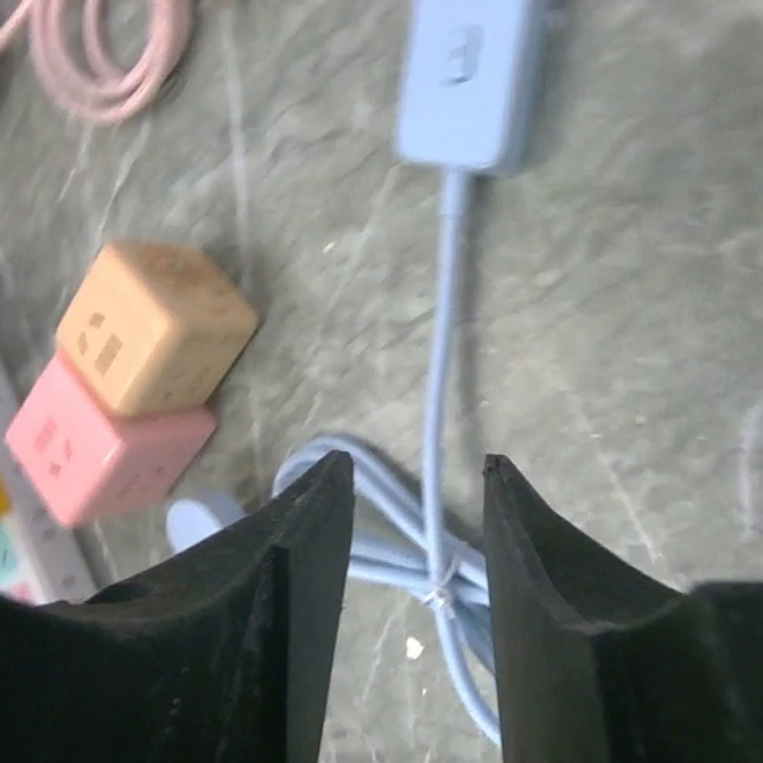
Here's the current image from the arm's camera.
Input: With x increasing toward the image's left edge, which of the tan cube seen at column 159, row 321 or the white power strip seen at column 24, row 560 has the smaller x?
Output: the tan cube
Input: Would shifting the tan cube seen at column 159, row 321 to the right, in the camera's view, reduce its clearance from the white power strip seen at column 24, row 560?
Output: no
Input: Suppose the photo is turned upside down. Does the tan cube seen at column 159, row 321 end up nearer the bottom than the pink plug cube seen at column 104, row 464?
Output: yes
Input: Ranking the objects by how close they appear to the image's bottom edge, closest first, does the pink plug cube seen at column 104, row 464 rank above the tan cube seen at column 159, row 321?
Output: yes
